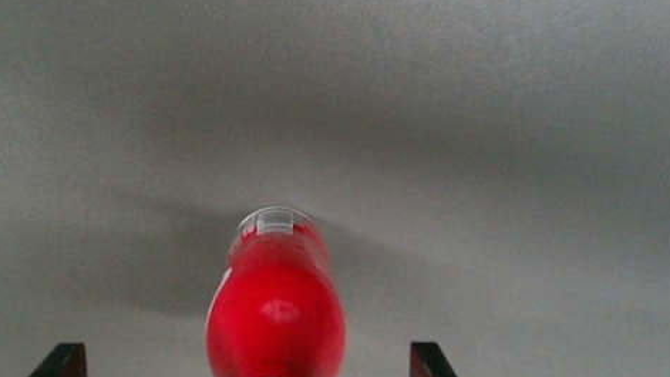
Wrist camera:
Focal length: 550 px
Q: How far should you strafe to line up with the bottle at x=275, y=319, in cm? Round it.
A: Right by 1 centimetre.
